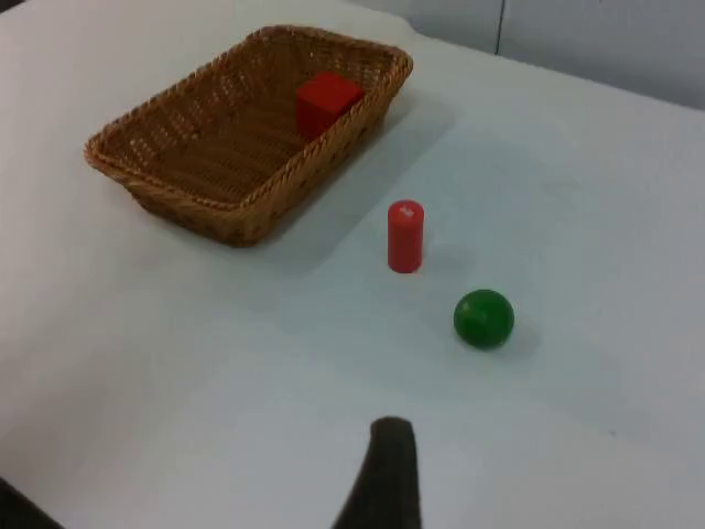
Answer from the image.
[request] Tell me the distance between the spot at pixel 46,503 and the basket at 165,195. In inches, please. Reply in plain English.
[reply] Estimated: 9.6 inches.
[request] Tell me the distance between the cylinder at 404,235 and the ball at 483,317. In inches, please. Reply in plain English.
[reply] Estimated: 3.7 inches.
[request] Tell me the distance between the spot at pixel 65,265 and the spot at pixel 150,343. In inches, please. Reply in plain English.
[reply] Estimated: 5.0 inches.
[request] Tell me the distance between the spot at pixel 269,332 and the spot at pixel 502,21. In inches, please. Reply in plain English.
[reply] Estimated: 20.5 inches.
[request] Tell me the distance between the spot at pixel 564,355 and the spot at pixel 22,50. In inches, please. Reply in plain English.
[reply] Estimated: 29.9 inches.
[request] Figure out the depth difference between the basket at 165,195 and the closer spot at pixel 46,503
In inches, please. Reply in plain English.
[reply] by 4.4 inches
[request] How far from the camera would you say the spot at pixel 65,265 is? In inches, please. Reply in plain English.
[reply] Roughly 23.1 inches.
[request] From the camera's point of view, which is nearer: the cylinder at 404,235 or the spot at pixel 22,50? Reply in plain English.
[reply] The cylinder at 404,235 is in front.
